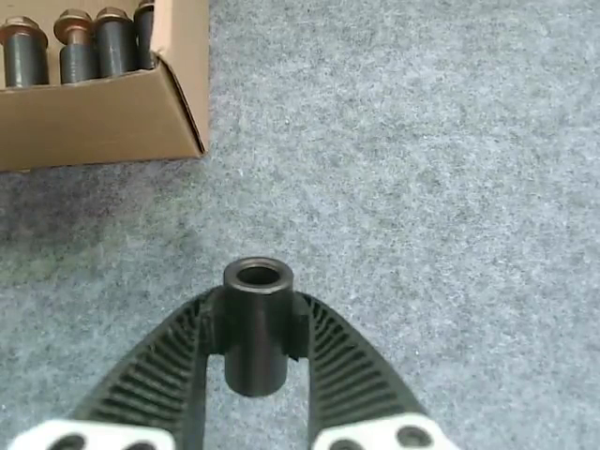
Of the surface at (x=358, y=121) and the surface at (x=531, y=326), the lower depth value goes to the surface at (x=531, y=326).
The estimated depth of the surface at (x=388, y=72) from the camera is 220mm.
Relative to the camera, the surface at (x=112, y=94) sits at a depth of 151mm.
